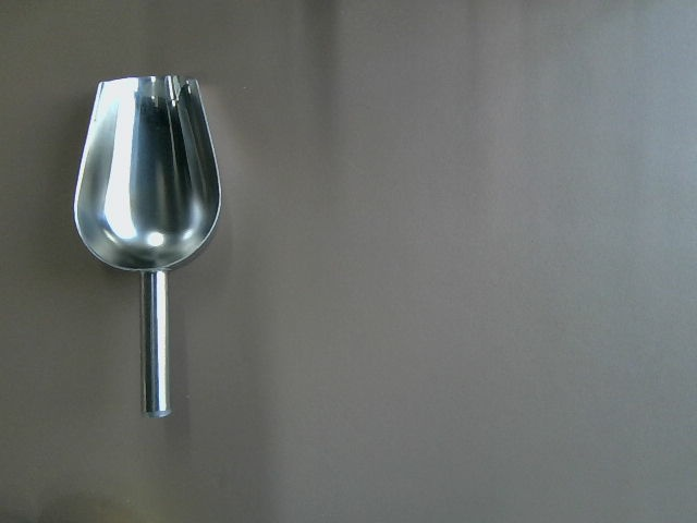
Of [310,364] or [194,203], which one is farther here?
[310,364]

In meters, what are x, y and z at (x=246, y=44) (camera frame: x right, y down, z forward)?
(-0.077, -0.160, 0.373)

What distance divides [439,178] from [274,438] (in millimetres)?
232

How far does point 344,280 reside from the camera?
0.379m

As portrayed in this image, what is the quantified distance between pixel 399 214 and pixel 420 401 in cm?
14.3

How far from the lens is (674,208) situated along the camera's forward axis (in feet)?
1.257

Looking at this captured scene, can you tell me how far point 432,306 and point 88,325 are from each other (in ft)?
0.845

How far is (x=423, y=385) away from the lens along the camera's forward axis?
38.2 cm

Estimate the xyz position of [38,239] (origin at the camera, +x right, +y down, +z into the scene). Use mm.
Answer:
(-231, -15, 372)

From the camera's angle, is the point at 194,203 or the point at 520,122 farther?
the point at 520,122

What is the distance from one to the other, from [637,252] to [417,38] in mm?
232

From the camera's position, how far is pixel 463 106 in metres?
0.378

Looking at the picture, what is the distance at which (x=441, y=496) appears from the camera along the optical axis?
0.384m

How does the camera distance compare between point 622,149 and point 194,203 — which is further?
point 622,149

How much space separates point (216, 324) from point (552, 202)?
0.270 m

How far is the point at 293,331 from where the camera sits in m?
0.378

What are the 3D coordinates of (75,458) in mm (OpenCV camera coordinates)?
(-205, 148, 376)

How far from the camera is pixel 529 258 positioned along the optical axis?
38.2 cm

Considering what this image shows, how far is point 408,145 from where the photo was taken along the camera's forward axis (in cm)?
37.8

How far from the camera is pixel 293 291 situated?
378 mm

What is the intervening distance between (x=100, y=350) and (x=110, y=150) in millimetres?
147
